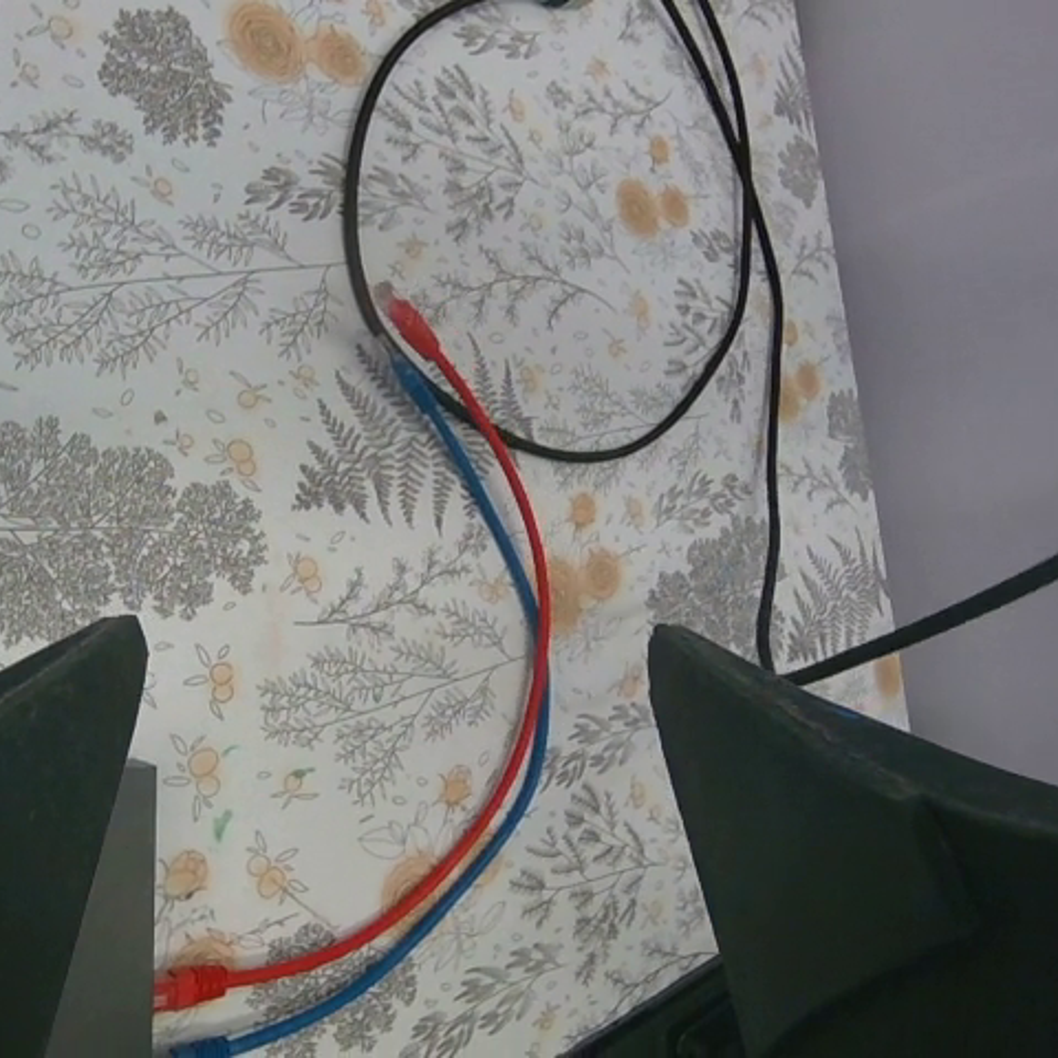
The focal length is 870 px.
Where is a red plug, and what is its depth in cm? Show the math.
Location: (186, 986)
Opposite edges: (155, 988), (228, 988)
Apparent size = 228 − 155 = 73 px
Actual size ≈ 2.8 cm
Distance = focal length × actual size / apparent size = 870 × 2.8 / 73 = 33.4 cm
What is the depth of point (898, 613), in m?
0.70
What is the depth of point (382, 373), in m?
0.43
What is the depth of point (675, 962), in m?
0.50
